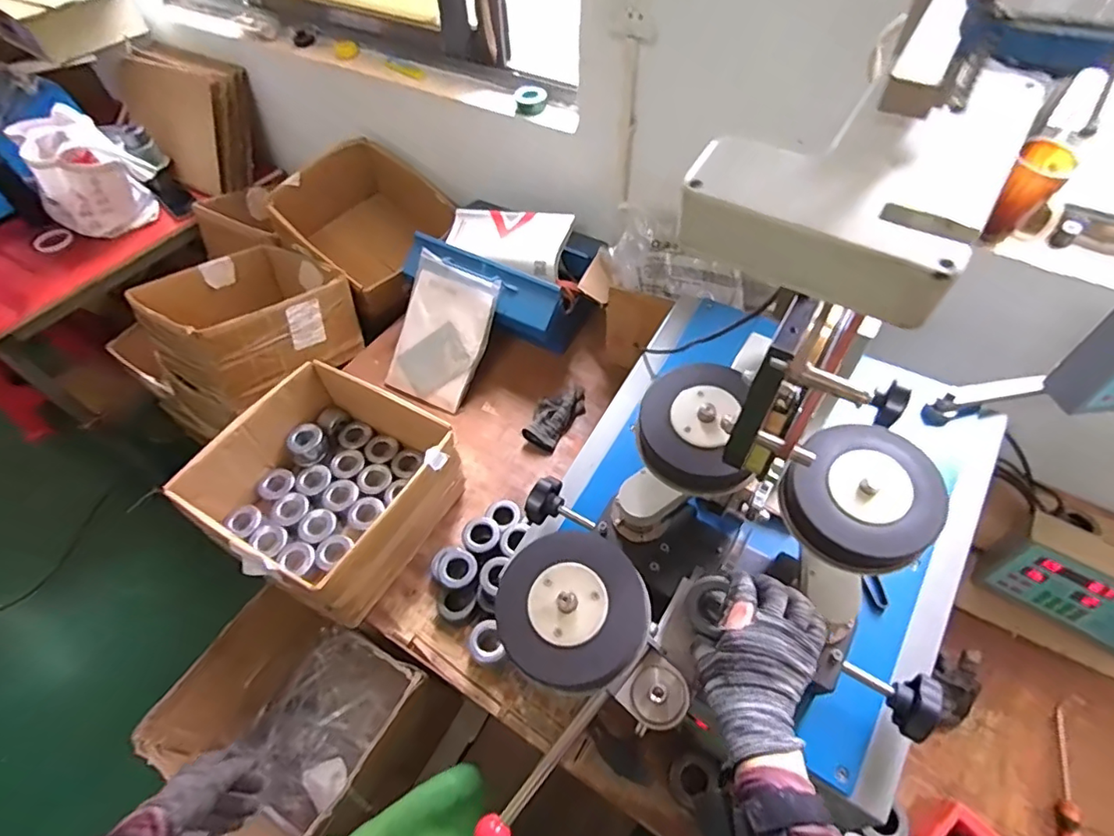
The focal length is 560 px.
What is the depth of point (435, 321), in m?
1.109
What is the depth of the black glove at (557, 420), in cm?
110.0
